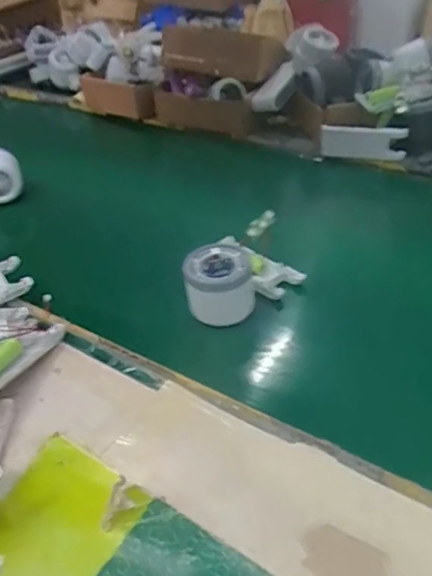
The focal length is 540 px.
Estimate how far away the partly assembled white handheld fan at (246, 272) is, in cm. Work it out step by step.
Opposite edges: (193, 317), (289, 265)
Actual size ≈ 10.0 cm
Size in the image = √((289 − 193)² + (317 − 265)²) = 109 px
Distance from the camera = focal length × actual size ÷ size in the image = 540 × 10.0 ÷ 109 = 49.5 cm
